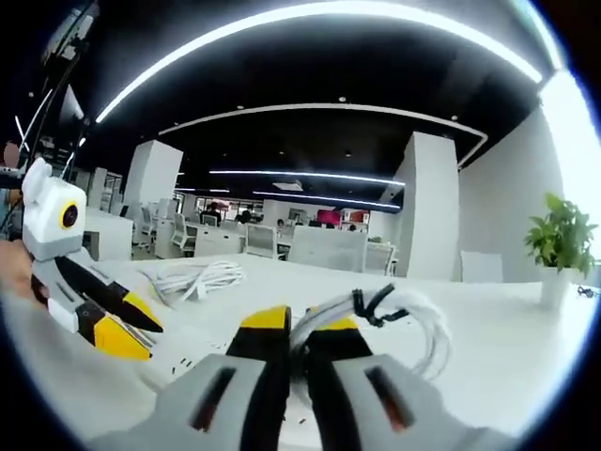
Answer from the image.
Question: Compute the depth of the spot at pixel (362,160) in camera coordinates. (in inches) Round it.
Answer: 152

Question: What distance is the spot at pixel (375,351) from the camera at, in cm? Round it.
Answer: 22

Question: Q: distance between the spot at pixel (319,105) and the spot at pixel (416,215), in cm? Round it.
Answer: 201

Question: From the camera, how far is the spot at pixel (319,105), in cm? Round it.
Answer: 245

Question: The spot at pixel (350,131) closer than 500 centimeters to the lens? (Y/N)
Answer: Y

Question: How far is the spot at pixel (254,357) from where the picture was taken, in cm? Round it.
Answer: 6

